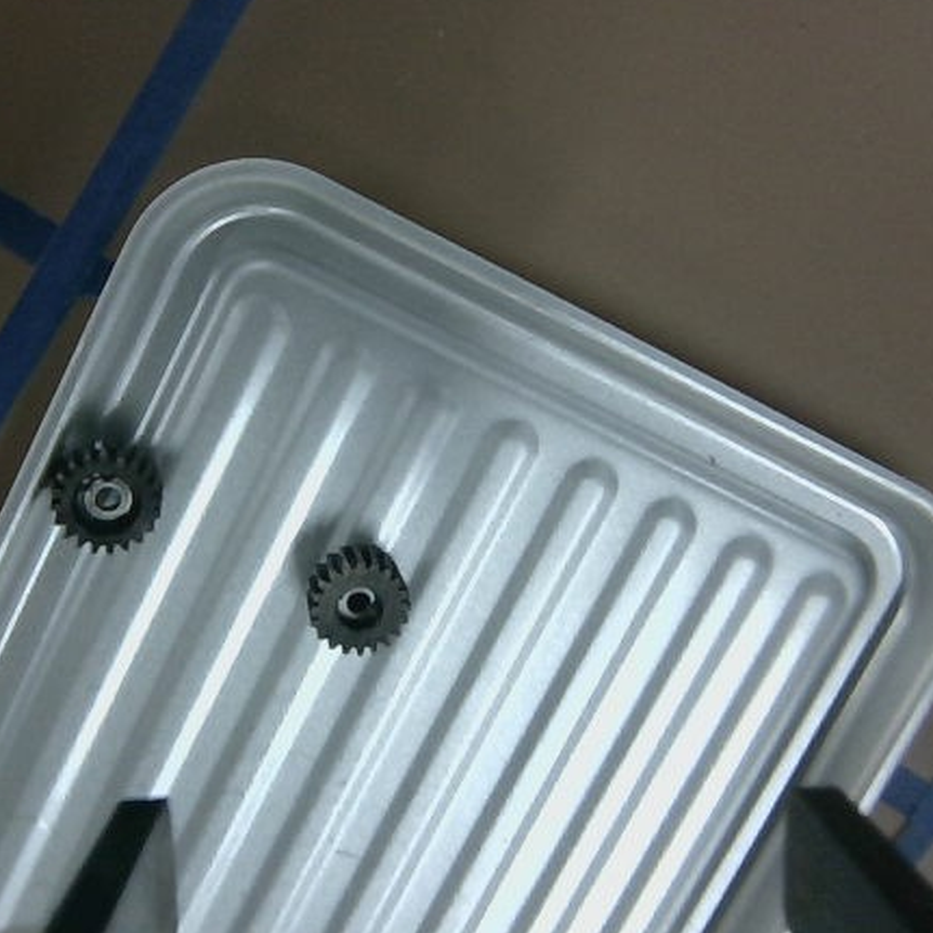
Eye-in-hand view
Prompt: Along the approach direction, how far must the gripper still advance to reach the gear at (358, 594) (cm)?
Response: 5.6 cm

Prompt: Which side of the fingers is the gear at (358, 594) on, and how far over (cm)?
Response: Left 2.0 cm

Prompt: Robot, how far up or down in your own frame do you need to shift to line up with the gear at (358, 594) (cm)?
Response: Up 2.2 cm

